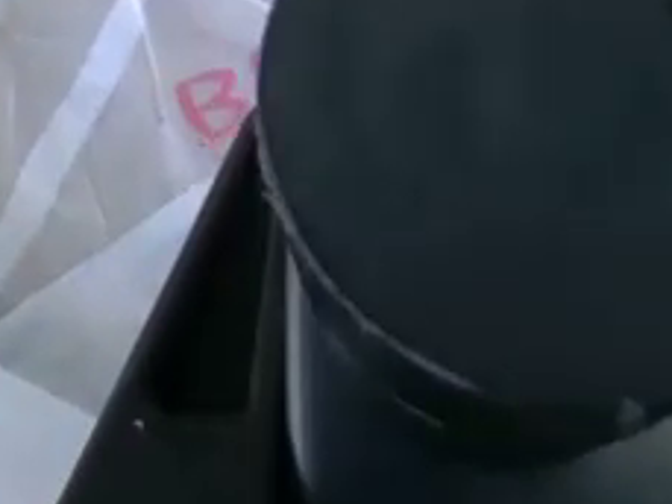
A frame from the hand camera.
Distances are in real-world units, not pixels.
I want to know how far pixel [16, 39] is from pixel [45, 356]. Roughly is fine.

The straight-line distance between pixel [16, 39] and pixel [45, 356] is 73 millimetres.

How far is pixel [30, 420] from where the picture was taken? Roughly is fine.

The distance from the camera to pixel [30, 420] comes out to 189 millimetres.

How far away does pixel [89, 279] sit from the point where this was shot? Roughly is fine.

Pixel [89, 279] has a depth from the camera of 204 millimetres.

